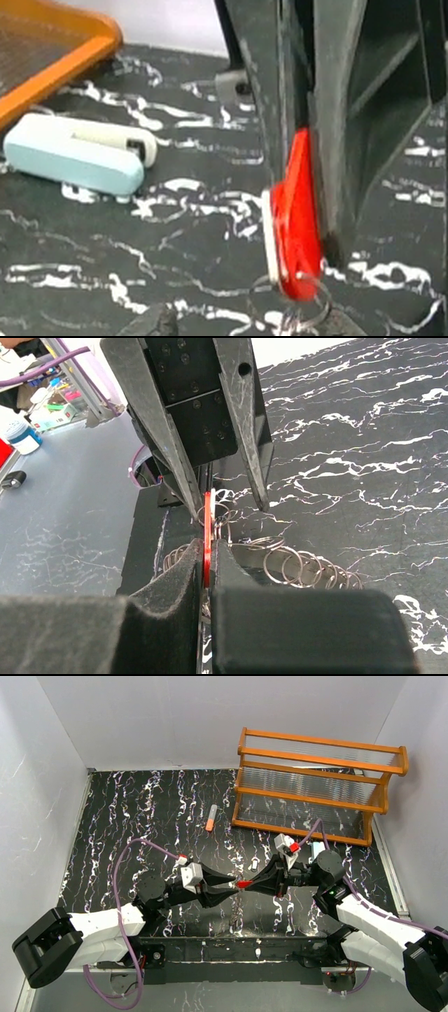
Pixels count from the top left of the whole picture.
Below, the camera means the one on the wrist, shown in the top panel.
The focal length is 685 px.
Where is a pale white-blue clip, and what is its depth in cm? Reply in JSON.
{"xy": [74, 153], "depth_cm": 48.5}
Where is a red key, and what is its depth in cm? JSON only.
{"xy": [297, 214], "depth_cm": 15.1}
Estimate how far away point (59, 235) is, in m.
0.456
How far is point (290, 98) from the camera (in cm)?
16.2
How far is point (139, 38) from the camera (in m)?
0.705
